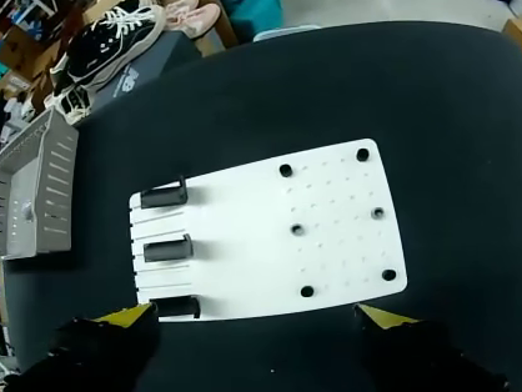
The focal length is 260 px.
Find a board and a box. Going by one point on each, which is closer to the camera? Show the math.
Board: pixel (340, 259), depth ≈ 24.0 cm
Box: pixel (40, 190), depth ≈ 29.0 cm
Depths: 24.0 < 29.0
Closer: board
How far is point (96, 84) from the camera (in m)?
0.544
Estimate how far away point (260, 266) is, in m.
0.258
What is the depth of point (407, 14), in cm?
105.7
